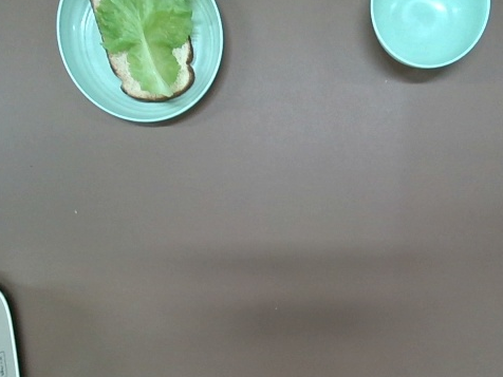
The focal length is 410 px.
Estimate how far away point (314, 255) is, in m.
0.556
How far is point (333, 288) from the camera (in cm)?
56.5
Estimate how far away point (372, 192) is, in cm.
54.3
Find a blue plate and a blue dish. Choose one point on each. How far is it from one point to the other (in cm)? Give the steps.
Blue plate: at (79, 40), depth ≈ 49.8 cm
Blue dish: at (429, 22), depth ≈ 49.8 cm
Gap across the image ≈ 43.0 cm
Depth gap = 49.8 − 49.8 = 0.0 cm
Distance = √(gap across the image² + depth gap²) = √(43.0² + 0.0²) = 43.0 cm
